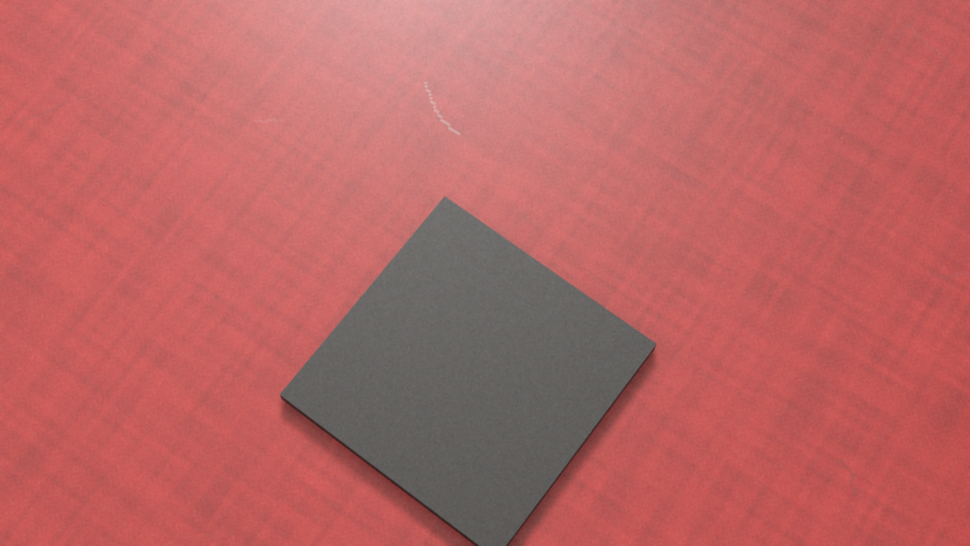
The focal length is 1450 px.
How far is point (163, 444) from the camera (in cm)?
30.4
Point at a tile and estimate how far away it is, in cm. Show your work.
Location: (469, 375)
Edges: (364, 293), (577, 453)
Size in the image = √((577 - 364)² + (453 - 293)²) = 266 px
Actual size ≈ 5.7 cm
Depth = focal length · actual size / size in the image = 1450 · 5.7 / 266 = 31.1 cm
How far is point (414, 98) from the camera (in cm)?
33.2
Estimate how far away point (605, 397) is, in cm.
30.3
